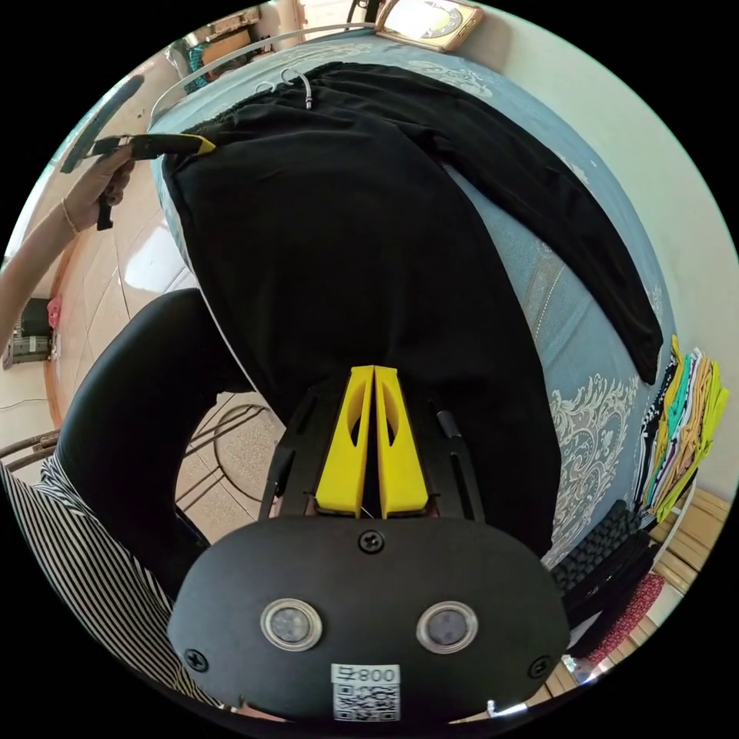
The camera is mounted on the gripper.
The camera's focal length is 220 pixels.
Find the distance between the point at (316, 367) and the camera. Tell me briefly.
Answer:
The point at (316, 367) sits about 16.8 cm away.
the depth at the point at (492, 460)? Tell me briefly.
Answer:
Looks like 18.2 cm.
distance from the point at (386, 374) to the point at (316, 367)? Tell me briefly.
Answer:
7.6 cm
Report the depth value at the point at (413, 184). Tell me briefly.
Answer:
Depth: 15.6 cm.
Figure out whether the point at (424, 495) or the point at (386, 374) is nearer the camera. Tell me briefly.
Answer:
The point at (424, 495) sits closer.
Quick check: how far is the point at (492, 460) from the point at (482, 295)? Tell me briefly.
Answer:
15.5 cm or so.
